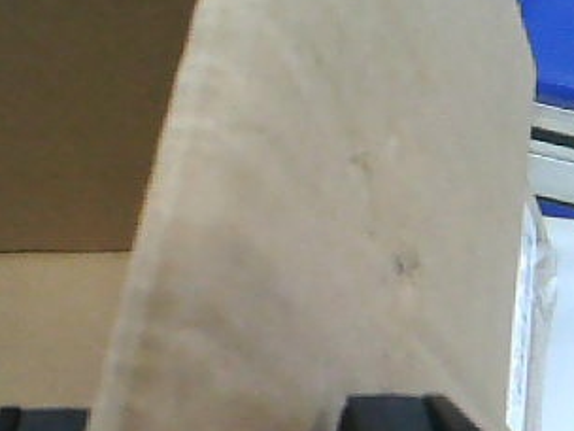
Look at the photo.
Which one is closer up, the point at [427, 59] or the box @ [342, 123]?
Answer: That would be the box @ [342, 123].
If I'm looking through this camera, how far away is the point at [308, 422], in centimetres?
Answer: It's 10.4cm away.
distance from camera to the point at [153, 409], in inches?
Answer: Approximately 3.1in.
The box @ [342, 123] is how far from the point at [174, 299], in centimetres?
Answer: Around 4.3cm, point to point.
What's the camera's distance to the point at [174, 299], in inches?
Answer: It's roughly 3.2in from the lens.
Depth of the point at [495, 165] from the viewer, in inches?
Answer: The camera is 7.8in from the point at [495, 165].
